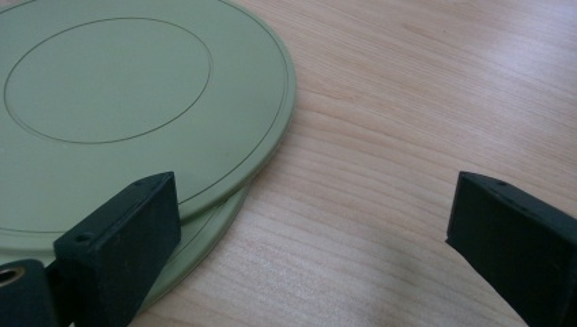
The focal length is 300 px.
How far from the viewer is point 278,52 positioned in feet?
0.495

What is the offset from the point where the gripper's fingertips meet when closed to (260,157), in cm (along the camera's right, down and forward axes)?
(-2.0, -0.9, 1.0)

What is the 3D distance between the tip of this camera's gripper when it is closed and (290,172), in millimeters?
19

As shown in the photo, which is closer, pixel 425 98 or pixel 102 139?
pixel 102 139

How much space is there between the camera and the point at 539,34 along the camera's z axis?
8.35 inches

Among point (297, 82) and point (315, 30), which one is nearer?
point (297, 82)

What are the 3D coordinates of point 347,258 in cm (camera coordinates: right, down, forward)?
(2.2, 3.6, 11.1)

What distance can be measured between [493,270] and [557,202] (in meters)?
0.093

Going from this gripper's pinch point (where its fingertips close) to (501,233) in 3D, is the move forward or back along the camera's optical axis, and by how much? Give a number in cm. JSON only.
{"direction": "back", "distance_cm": 4.2}

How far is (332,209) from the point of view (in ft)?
0.398

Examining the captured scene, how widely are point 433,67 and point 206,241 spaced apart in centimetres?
16.4

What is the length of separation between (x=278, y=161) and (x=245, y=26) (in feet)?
0.273

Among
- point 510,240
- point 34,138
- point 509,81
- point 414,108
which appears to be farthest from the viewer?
point 509,81

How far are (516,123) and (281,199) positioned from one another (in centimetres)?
13.7

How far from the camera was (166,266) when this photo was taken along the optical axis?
0.095 metres

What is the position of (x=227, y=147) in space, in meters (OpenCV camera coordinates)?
(-0.025, -0.006, 0.122)

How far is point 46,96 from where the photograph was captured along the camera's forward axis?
111 mm

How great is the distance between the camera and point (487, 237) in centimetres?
7.4

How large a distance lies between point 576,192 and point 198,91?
0.178 meters

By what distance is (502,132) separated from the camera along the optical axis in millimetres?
154

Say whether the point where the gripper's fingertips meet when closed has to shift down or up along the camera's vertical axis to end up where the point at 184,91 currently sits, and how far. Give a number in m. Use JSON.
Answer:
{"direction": "up", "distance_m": 0.036}

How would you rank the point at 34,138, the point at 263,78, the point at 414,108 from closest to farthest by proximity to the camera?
the point at 34,138
the point at 263,78
the point at 414,108

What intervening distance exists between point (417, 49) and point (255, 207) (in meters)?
0.149

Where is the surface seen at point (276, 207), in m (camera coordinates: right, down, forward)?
(-0.004, 0.018, 0.120)

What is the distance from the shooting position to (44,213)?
0.086 m

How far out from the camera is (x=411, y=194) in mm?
129

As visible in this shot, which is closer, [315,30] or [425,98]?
[425,98]
